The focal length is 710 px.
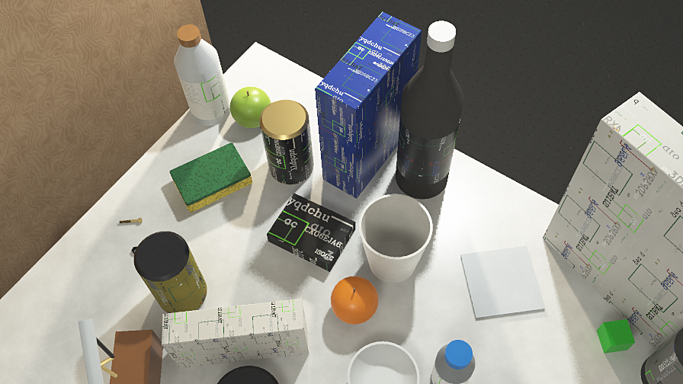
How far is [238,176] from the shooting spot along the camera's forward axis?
3.288 feet

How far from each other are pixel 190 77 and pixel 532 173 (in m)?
1.31

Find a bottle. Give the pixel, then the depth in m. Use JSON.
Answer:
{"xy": [429, 119], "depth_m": 0.844}

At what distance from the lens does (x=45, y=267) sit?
96.6cm

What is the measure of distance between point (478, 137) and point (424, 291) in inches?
48.95

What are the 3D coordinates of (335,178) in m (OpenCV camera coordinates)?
(-0.009, -0.019, 1.000)

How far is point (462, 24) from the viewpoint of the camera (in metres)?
2.33

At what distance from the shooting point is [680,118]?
2123mm

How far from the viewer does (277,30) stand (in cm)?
234.3

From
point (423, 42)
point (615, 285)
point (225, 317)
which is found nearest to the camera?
point (225, 317)

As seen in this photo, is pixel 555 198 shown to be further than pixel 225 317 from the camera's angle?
Yes

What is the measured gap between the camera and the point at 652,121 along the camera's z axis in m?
0.73

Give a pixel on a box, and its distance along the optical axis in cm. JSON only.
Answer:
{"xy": [311, 232], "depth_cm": 95.8}

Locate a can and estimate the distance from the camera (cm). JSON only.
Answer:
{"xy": [170, 272], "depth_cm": 82.4}

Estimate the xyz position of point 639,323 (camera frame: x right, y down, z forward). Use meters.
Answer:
(0.374, 0.165, 0.884)

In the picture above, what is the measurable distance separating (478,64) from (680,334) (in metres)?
1.58

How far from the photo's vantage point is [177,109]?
4.268 feet

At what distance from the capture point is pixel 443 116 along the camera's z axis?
0.84m

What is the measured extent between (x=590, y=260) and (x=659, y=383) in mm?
165

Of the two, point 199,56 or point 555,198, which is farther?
point 555,198
